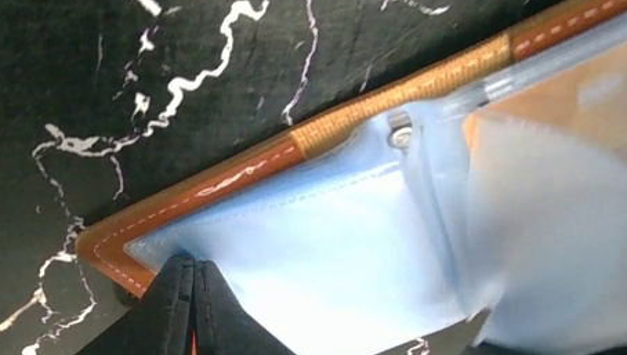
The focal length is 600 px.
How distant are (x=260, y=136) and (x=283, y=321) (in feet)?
0.227

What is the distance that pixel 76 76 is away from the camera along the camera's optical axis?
0.329 feet

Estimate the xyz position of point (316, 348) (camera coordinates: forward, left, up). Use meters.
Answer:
(0.188, -0.001, -0.053)

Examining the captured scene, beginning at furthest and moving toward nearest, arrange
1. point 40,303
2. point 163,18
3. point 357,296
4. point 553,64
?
point 357,296, point 40,303, point 553,64, point 163,18

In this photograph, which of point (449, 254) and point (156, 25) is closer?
point (156, 25)

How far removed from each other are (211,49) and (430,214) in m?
0.072

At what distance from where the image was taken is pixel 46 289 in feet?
0.476

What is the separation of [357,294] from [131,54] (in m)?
0.098

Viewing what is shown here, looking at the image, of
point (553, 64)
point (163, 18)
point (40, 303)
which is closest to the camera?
point (163, 18)

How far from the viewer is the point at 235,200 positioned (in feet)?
0.438

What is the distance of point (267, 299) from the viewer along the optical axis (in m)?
0.163

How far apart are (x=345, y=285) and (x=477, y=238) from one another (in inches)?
1.39

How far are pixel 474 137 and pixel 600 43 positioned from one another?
0.028 m

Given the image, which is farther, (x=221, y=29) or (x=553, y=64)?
(x=553, y=64)

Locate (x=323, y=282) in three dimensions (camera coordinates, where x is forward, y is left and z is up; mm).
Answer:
(163, -2, -28)

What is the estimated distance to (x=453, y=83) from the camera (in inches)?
4.98

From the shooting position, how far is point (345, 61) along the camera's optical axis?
4.62 inches

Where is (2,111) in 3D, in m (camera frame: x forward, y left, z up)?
(0.100, 0.056, 0.012)

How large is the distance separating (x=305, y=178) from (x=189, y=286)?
3.5 cm

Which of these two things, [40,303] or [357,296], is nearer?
[40,303]

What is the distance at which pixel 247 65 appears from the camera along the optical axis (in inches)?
4.36

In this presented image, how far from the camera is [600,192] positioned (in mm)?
153

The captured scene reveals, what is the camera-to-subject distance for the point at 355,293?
170 millimetres
